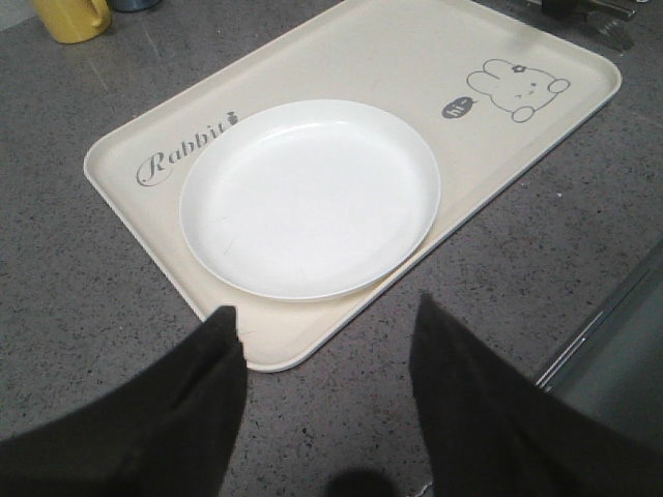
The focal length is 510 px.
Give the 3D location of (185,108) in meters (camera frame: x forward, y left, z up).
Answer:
(0.451, 0.129, 0.104)

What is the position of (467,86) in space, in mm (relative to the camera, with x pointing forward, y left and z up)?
(429, -114, 117)

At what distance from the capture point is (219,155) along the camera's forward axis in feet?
1.287

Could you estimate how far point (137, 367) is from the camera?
0.309m

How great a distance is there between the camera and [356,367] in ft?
0.967

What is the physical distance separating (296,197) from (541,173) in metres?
0.177

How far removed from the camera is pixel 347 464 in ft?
0.868

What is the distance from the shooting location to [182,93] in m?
0.448

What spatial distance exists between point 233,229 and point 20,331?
0.151 m

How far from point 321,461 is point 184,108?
31.8cm

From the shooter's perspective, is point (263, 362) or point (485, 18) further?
point (485, 18)

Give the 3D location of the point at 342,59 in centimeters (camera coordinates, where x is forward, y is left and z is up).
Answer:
(47.2, -0.9, 15.4)

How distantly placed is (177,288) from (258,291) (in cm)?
5.3

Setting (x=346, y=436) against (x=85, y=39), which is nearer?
(x=346, y=436)

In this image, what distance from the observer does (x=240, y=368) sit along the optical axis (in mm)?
110

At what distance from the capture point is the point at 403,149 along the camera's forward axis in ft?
1.261

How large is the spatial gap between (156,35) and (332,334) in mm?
397

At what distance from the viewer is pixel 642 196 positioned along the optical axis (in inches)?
13.59

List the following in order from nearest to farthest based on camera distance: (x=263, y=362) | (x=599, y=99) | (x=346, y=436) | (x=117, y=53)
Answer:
(x=346, y=436)
(x=263, y=362)
(x=599, y=99)
(x=117, y=53)

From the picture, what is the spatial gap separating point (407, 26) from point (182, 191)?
27.7 cm

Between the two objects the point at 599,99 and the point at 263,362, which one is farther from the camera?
the point at 599,99

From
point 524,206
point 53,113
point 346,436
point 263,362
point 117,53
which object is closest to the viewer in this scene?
point 346,436

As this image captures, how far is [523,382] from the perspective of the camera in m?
0.085
